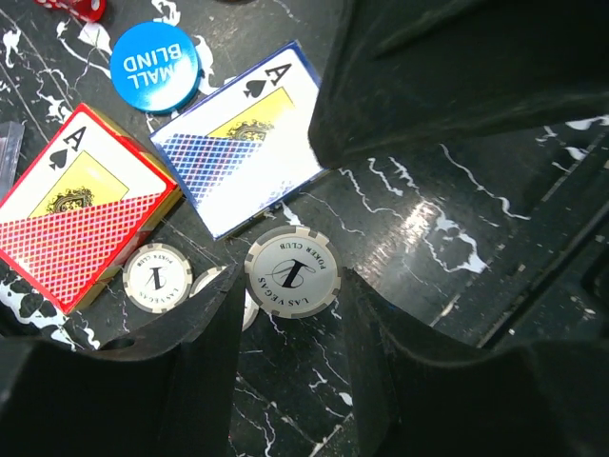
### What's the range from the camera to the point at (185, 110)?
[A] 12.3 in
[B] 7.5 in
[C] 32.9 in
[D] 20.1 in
[B]

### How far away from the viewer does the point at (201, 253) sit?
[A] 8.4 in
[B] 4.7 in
[A]

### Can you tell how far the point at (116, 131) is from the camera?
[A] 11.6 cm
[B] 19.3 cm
[B]

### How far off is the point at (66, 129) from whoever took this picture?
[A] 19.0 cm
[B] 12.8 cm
[A]

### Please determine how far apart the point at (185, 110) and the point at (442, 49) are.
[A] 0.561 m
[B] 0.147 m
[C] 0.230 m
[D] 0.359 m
[B]

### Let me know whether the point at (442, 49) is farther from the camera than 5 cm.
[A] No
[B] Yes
[B]

